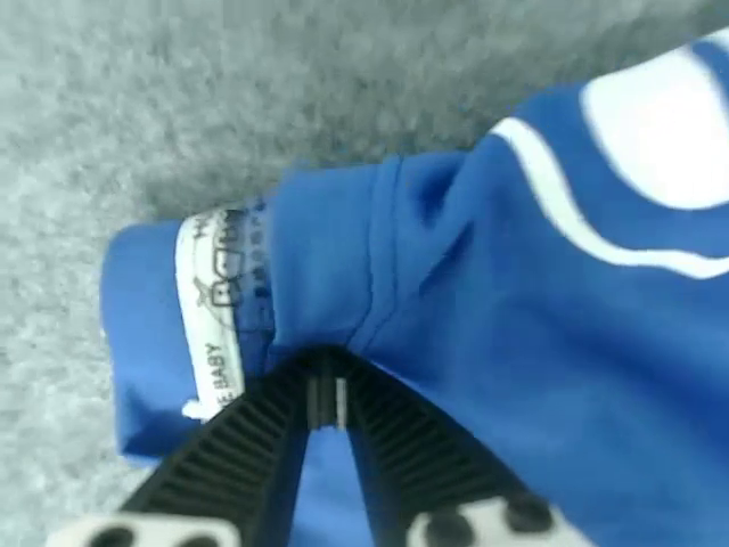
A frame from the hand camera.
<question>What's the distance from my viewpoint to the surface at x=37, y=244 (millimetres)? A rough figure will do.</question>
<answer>~119mm.</answer>
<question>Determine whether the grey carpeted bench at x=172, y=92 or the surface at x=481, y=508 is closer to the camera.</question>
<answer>The surface at x=481, y=508.</answer>
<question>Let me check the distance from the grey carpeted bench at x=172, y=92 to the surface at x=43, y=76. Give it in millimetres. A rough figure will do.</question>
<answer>~26mm.</answer>
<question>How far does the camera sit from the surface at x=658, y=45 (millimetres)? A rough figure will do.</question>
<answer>~105mm.</answer>
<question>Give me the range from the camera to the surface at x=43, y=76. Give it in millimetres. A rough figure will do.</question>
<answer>~106mm.</answer>
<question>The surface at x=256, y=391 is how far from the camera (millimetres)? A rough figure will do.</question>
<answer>~106mm.</answer>
